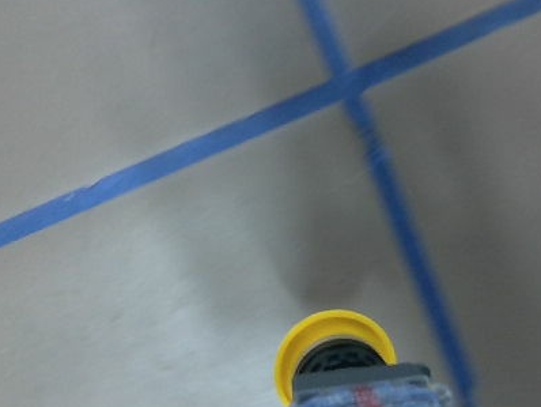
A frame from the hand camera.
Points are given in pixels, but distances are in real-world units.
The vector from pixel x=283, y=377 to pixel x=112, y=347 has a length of 4.5in.
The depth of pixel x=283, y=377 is 7.8in.
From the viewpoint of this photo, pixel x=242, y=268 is 11.2in away.
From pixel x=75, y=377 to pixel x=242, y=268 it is 3.5in.
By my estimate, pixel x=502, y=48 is 11.2in from the camera.
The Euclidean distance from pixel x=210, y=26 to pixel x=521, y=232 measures 6.6in.
